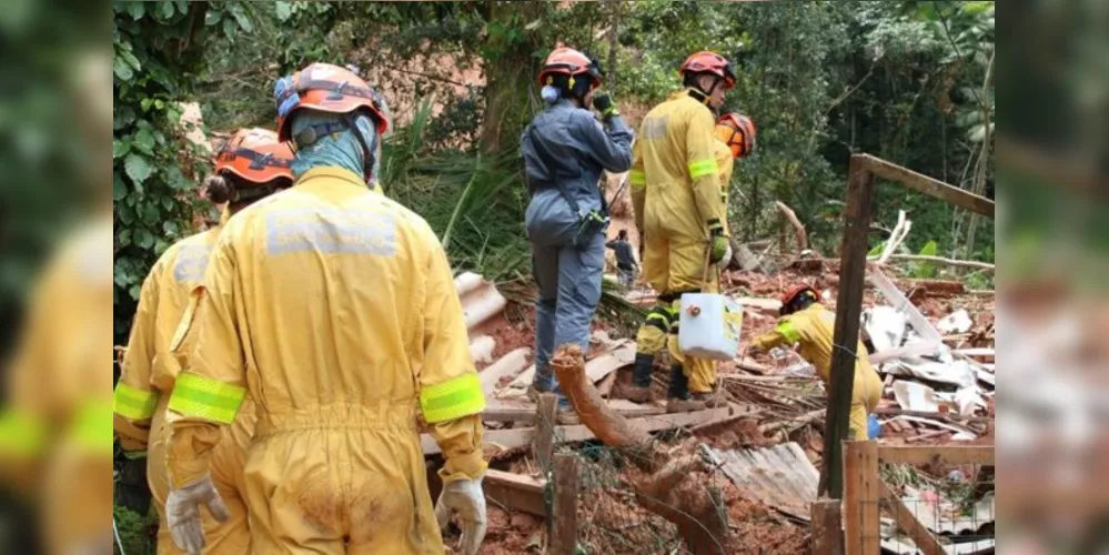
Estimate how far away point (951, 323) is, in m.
11.258
